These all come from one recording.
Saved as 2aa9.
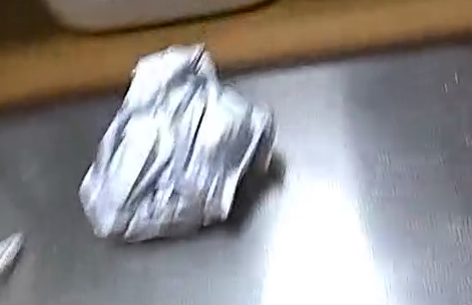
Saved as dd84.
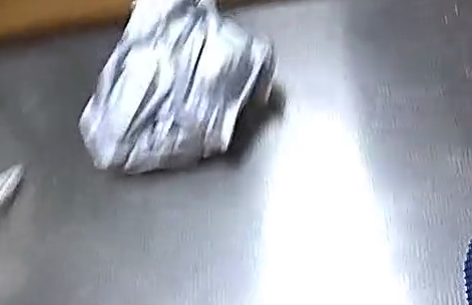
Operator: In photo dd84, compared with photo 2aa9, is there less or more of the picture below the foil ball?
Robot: more
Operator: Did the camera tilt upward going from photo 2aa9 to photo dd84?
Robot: no
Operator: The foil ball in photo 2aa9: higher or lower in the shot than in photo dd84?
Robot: lower
